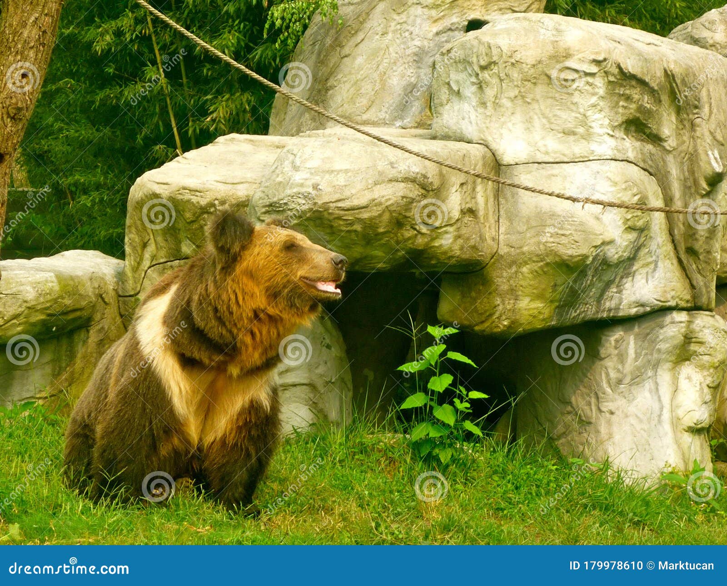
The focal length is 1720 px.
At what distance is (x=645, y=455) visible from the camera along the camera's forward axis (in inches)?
451

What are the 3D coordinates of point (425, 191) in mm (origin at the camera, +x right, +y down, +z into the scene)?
(370, -612, 10305)

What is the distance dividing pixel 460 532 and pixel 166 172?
4000 mm

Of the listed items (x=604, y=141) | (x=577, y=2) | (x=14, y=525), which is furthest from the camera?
(x=577, y=2)

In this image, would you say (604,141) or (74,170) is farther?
(74,170)

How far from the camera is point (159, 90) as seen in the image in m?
17.5

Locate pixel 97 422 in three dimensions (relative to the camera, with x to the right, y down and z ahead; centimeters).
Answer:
(-148, 72, 958)

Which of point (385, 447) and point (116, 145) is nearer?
point (385, 447)

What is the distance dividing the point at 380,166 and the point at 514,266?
132 centimetres

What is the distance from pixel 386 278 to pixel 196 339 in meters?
4.85

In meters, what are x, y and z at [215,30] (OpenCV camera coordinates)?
(-1.49, -2.63, 17.20)

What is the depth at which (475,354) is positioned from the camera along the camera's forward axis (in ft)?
45.6

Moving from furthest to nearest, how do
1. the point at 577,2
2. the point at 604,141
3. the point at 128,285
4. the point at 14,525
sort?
the point at 577,2
the point at 128,285
the point at 604,141
the point at 14,525

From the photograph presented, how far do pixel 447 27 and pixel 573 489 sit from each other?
602 centimetres

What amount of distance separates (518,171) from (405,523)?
2.84 meters

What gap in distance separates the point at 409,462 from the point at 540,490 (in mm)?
832

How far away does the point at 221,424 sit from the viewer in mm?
9266

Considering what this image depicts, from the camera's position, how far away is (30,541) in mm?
8187

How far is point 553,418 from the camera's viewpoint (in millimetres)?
12453

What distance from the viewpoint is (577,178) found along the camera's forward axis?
1095cm

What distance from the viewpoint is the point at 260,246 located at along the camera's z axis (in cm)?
890

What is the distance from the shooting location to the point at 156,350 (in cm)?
888
